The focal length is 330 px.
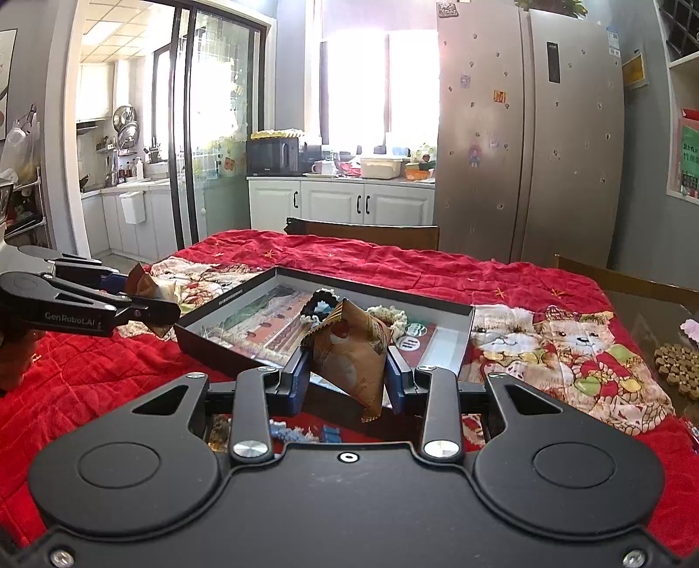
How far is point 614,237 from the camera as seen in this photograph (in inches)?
46.48

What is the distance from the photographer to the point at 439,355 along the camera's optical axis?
364mm

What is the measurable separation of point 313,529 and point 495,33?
1.642 metres

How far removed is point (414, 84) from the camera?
6.495 feet

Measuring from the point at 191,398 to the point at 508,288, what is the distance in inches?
22.34

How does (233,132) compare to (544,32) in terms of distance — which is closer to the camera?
(544,32)

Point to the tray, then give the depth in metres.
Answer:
(227, 349), 0.312 metres

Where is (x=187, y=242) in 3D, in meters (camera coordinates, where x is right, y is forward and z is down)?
(-1.076, 1.991, -0.222)

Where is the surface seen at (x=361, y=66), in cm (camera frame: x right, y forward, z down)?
(10.0, 208.8, -156.9)

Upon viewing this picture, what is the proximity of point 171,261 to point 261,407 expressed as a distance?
2.204 feet

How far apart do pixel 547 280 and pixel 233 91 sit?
2.412 m

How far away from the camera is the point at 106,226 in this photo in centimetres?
299.3

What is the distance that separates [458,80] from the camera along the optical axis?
1.201 meters

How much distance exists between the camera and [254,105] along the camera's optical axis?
2281mm

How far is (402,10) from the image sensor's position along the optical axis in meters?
1.763

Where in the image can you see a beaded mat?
(679, 367)

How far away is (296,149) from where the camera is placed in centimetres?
202.0

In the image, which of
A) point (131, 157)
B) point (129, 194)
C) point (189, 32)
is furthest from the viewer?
point (131, 157)

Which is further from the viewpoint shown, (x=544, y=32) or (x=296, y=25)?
(x=296, y=25)
